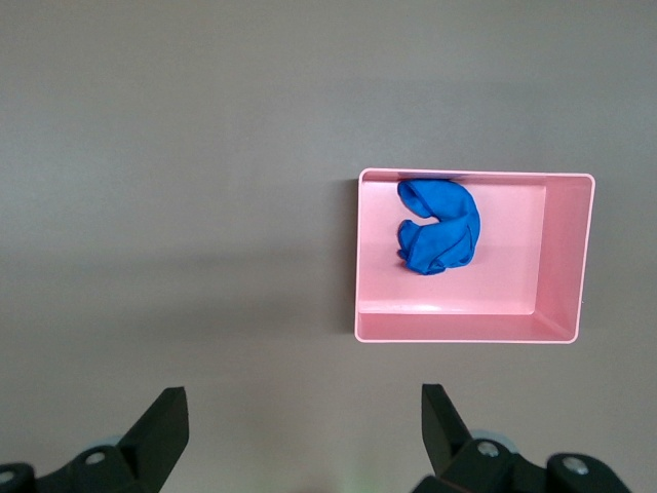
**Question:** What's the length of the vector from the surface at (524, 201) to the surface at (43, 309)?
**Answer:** 81.3 cm

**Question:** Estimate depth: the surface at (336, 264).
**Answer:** 65.3 cm

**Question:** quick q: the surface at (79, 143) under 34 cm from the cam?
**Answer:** Nope

